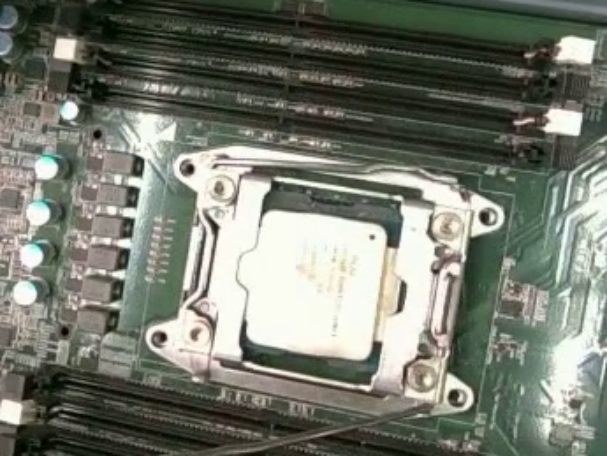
The Euclidean distance from the small capacitors seen at (39, 222) to the cpu cover seen at (447, 259) measures 12.7 cm.
From the lens, the small capacitors seen at (39, 222) is about 21.5 cm away.
Measured in 3D, the distance from the point at (190, 22) to the point at (377, 231) is 8.8 cm.
Looking through the camera, the point at (14, 176) is about 22.2 cm away.
The point at (159, 34) lies at a distance from the point at (14, 176) of about 6.8 cm.
